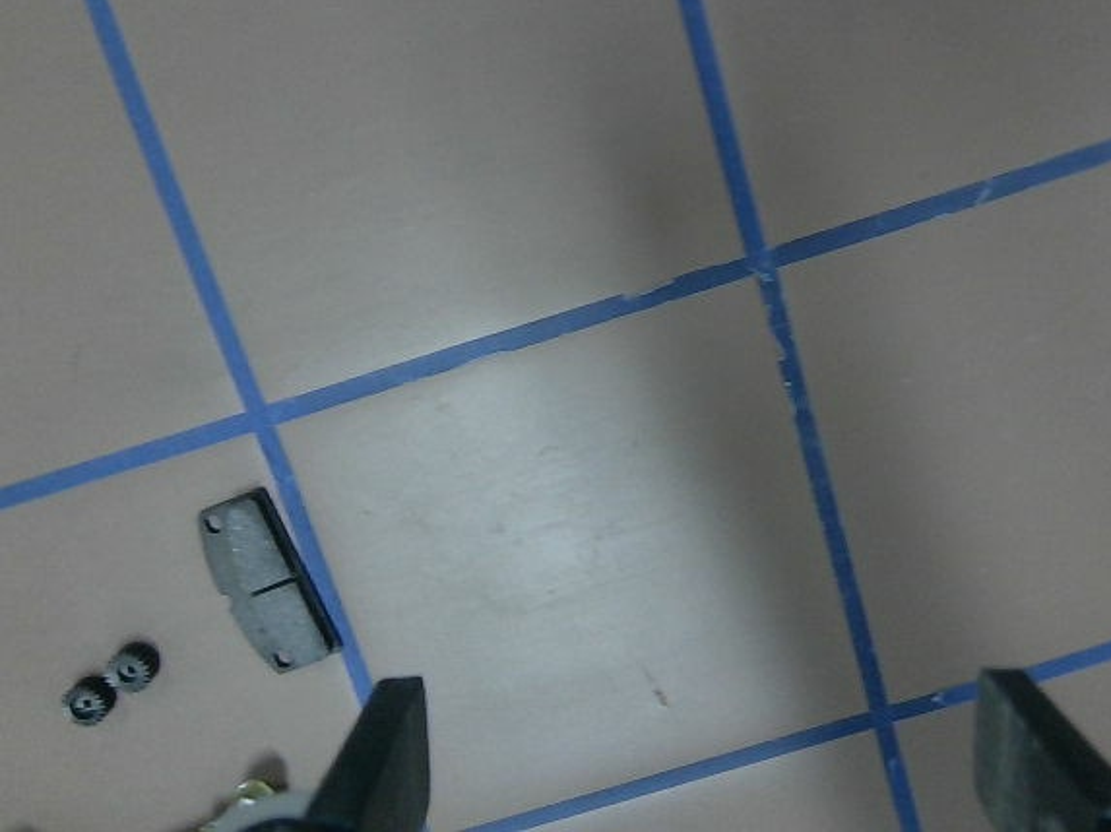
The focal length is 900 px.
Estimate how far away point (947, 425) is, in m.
0.427
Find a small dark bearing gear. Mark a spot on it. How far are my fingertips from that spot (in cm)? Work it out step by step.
Where the fingertips would meet: pixel (695, 692), depth ≈ 16.0 cm
Small dark bearing gear: pixel (92, 697), depth ≈ 43.5 cm
Forward = object depth - fingertip depth = 43.5 - 16.0 = 27.5 cm
Right of the fingertips ≈ -27.2 cm
Down from the fingertips ≈ 10.1 cm
Distance = √(forward² + right² + down²) = √(27.5² + (-27.2)² + 10.1²) = 40.0 cm
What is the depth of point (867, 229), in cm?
40.8
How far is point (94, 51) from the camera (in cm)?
38.7
